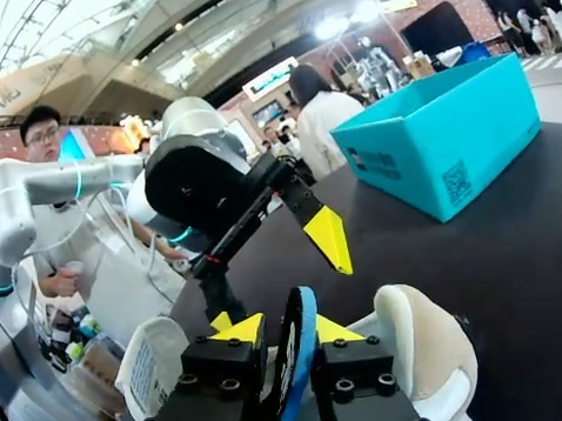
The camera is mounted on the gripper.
Depth to the spot at pixel column 332, row 117, please. Answer: 106 centimeters
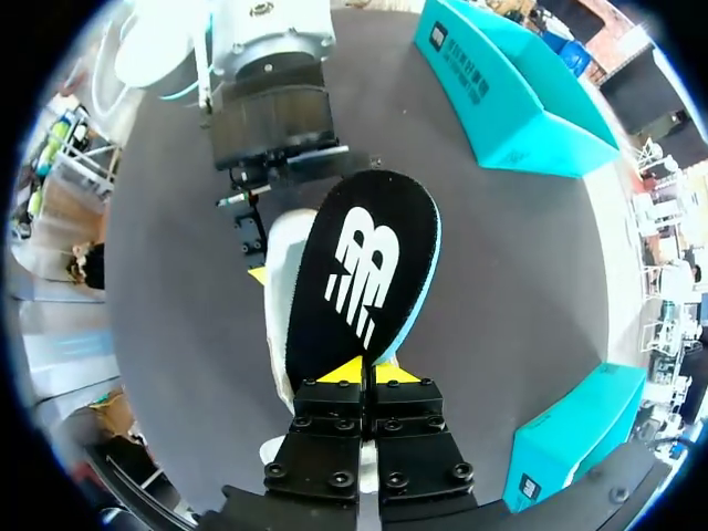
Depth to the spot at pixel column 533, row 145, please. Answer: 21 centimeters
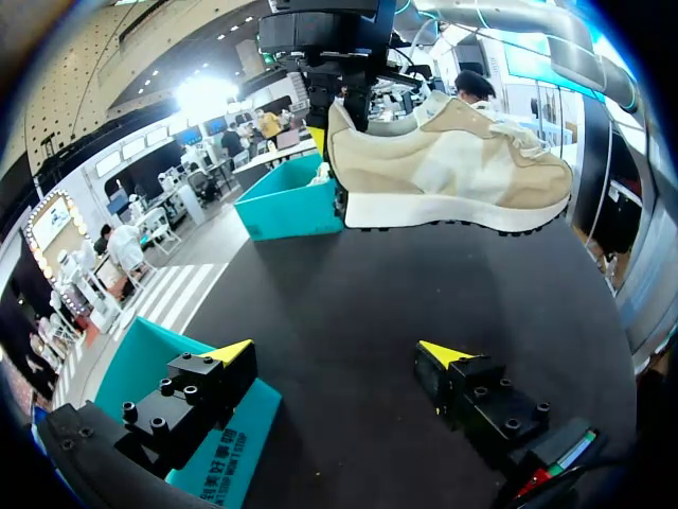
Depth to the shoe near column 456, row 170, please. Answer: 15 centimeters
